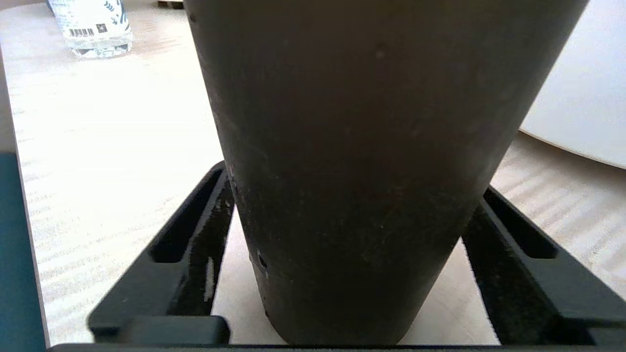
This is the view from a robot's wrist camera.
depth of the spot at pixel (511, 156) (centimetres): 22.2
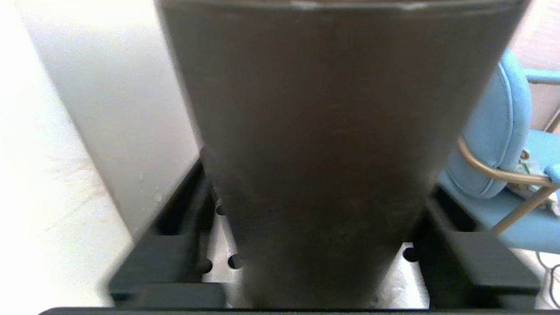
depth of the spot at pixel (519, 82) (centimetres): 48.8
